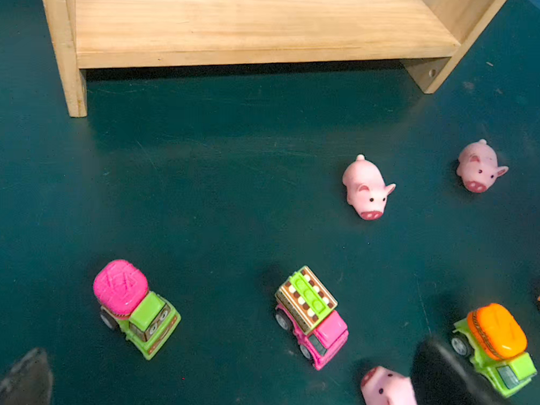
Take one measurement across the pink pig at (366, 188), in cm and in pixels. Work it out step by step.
True span ≈ 3.4 cm
Edges: (351, 204), (380, 174)
Apparent span = √((380 - 351)² + (204 - 174)²) = 42 px
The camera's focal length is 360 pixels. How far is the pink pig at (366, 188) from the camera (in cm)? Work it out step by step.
Distance = focal length × true span / apparent span = 360 × 3.4 / 42 = 29.1 cm
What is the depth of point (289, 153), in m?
0.330
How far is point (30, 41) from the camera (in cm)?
35.2
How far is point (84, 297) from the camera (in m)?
0.230
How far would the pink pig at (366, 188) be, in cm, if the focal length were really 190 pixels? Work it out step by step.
Distance = focal length × true span / apparent span = 190 × 3.4 / 42 = 15.4 cm
